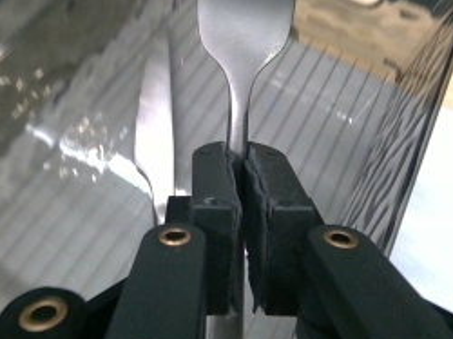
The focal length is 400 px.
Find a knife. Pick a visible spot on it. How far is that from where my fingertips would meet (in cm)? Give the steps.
Where the fingertips would meet: pixel (226, 168), depth ≈ 11.2 cm
Knife: pixel (154, 135), depth ≈ 21.6 cm
Ahead = object depth − fingertip depth = 21.6 − 11.2 = 10.4 cm
Right of the fingertips ≈ -3.1 cm
Down from the fingertips ≈ -1.2 cm
Straight-line distance = √(ahead² + right² + down²) = √(10.4² + (-3.1)² + (-1.2)²) = 10.9 cm
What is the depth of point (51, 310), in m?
0.058
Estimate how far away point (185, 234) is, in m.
0.070
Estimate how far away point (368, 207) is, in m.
0.161
